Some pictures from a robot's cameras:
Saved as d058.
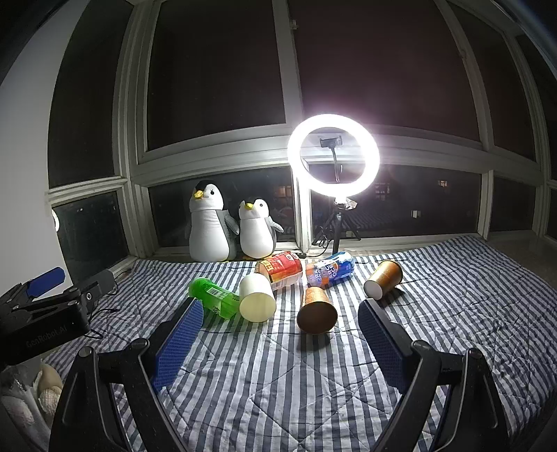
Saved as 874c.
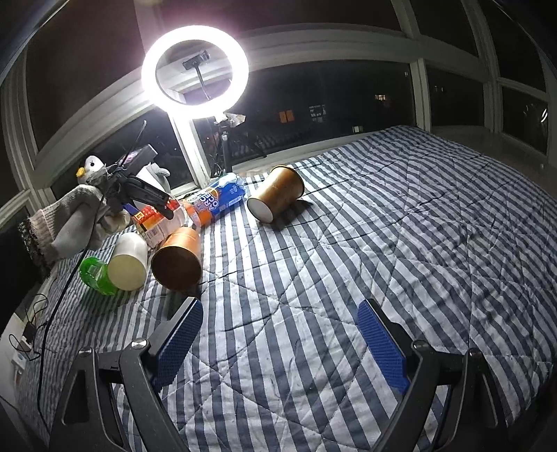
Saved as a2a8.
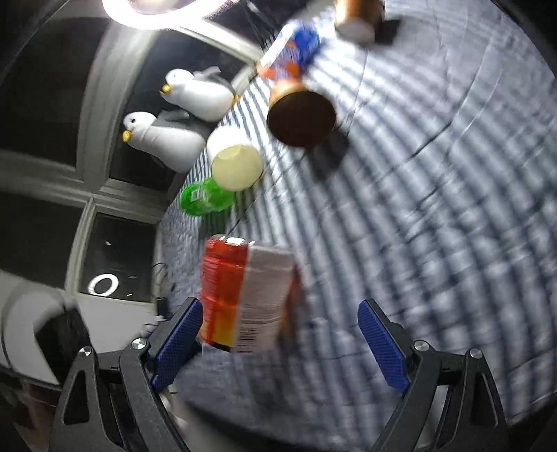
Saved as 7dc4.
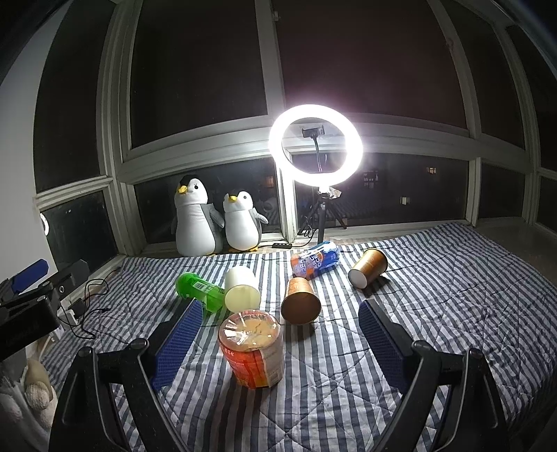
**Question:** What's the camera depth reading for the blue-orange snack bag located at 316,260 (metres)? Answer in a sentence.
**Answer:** From where the picture was taken, the blue-orange snack bag located at 316,260 is about 0.533 metres away.

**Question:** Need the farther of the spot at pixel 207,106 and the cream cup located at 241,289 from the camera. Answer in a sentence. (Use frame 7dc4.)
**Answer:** Seen from the camera, of the spot at pixel 207,106 and the cream cup located at 241,289 the further one is the spot at pixel 207,106.

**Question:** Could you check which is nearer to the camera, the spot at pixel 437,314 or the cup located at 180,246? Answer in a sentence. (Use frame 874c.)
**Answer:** In the depth comparison of the spot at pixel 437,314 and the cup located at 180,246, the closer one is the spot at pixel 437,314.

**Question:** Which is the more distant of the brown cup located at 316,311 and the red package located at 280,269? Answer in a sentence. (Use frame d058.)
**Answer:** Of the brown cup located at 316,311 and the red package located at 280,269, the more distant from the viewpoint is the red package.

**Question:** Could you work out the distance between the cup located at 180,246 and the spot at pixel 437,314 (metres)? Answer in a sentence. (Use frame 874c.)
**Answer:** Taking depth into account, the cup located at 180,246 and the spot at pixel 437,314 are 0.309 metres apart.

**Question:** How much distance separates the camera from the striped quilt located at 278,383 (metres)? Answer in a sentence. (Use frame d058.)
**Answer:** Looking through the camera, the striped quilt located at 278,383 is about 0.276 metres away.

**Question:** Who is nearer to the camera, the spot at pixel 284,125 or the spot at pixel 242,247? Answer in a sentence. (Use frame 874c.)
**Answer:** In the comparison between the spot at pixel 284,125 and the spot at pixel 242,247, the closer to the camera is the spot at pixel 242,247.

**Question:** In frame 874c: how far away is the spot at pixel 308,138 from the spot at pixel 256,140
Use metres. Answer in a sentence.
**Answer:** Measured point to point, the spot at pixel 256,140 and the spot at pixel 308,138 are 0.181 metres apart.

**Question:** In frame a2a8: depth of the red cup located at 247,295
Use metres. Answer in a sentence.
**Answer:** The z-distance from the camera to the red cup located at 247,295 is 0.169 metres.

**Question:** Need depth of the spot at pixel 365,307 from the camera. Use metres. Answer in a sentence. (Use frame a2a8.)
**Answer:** The camera is separated from the spot at pixel 365,307 by 0.109 metres.

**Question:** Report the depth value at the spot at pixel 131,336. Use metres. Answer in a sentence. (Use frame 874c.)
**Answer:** The spot at pixel 131,336 has a depth from the camera of 0.232 metres.

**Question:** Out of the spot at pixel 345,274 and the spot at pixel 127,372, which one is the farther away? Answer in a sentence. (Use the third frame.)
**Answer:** Of the spot at pixel 345,274 and the spot at pixel 127,372, the camera is farther from the spot at pixel 345,274.

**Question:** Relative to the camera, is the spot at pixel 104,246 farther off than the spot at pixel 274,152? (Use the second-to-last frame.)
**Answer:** yes

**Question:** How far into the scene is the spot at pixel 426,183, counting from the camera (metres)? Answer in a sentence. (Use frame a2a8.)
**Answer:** The range from the camera to the spot at pixel 426,183 is 0.129 metres.

